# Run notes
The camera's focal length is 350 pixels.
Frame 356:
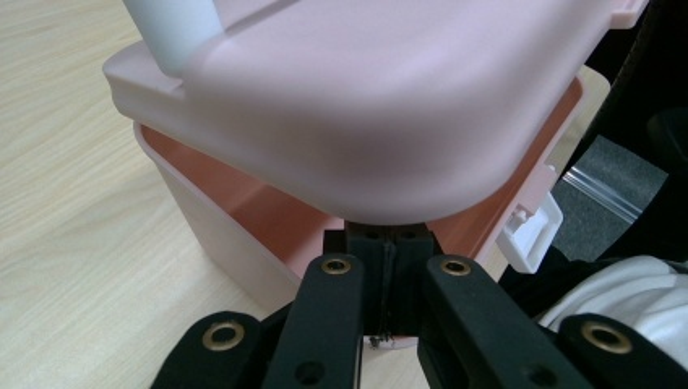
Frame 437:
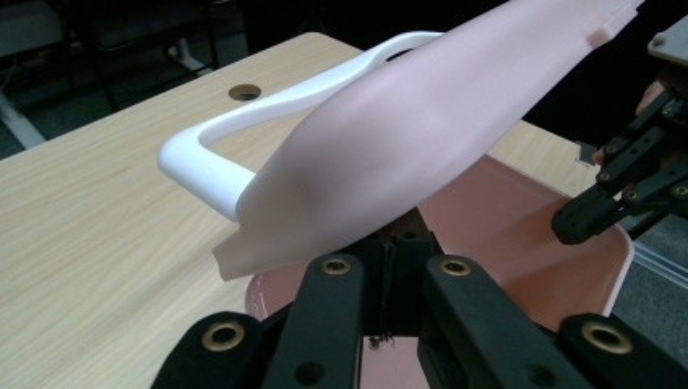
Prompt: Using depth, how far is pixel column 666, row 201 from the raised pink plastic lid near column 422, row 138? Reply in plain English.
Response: Approximately 22.1cm.

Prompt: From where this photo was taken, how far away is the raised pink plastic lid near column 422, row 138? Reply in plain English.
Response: I'd say 7.5cm.

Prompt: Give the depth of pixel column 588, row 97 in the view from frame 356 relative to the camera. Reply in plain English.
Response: Around 43.9cm.

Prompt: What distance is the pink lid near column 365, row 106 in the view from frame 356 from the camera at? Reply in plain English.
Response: It's about 6.9cm away.

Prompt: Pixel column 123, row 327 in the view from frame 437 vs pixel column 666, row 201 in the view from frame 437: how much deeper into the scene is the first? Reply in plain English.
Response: My estimate is 8.5cm.

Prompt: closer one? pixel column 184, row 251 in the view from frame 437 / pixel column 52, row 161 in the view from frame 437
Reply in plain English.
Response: Pixel column 184, row 251 in the view from frame 437 sits closer.

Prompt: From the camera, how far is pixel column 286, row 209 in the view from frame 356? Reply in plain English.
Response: Close to 28.1cm.

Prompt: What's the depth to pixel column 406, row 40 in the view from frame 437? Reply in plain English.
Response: The depth is 19.7cm.

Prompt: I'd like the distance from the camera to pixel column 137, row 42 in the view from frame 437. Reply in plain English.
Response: 111.7cm or so.

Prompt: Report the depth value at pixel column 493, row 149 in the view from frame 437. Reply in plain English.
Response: Somewhere near 49.0cm.

